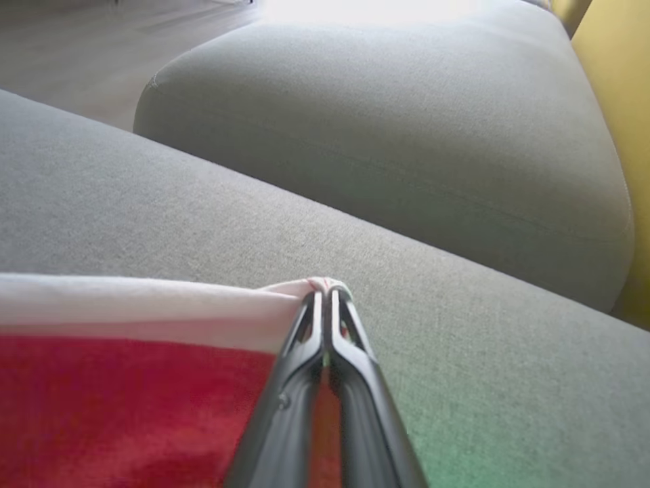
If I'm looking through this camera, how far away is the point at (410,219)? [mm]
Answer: Approximately 328 mm
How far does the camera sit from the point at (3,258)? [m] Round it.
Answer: Approximately 0.16 m
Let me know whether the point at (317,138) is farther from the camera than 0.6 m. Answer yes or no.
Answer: No
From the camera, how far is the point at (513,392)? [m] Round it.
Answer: Approximately 0.15 m
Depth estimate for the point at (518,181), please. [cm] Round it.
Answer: Approximately 32 cm
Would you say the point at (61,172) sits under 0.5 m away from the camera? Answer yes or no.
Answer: Yes
